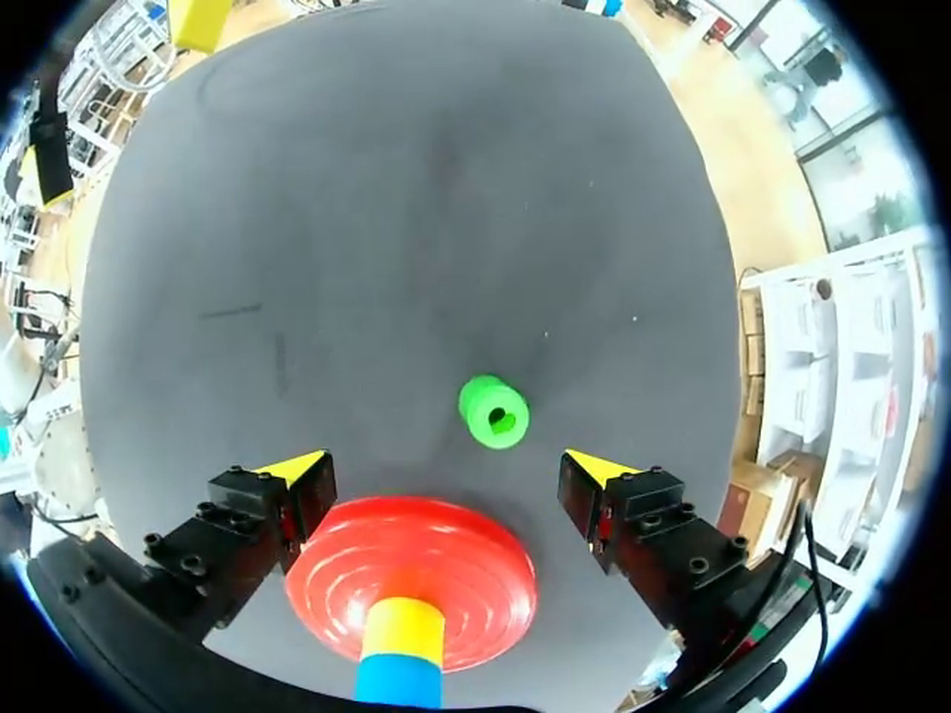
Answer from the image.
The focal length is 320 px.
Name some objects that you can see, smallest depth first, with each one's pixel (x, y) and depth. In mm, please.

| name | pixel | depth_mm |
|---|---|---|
| green cylinder | [495, 415] | 123 |
| red round stacking base | [458, 560] | 142 |

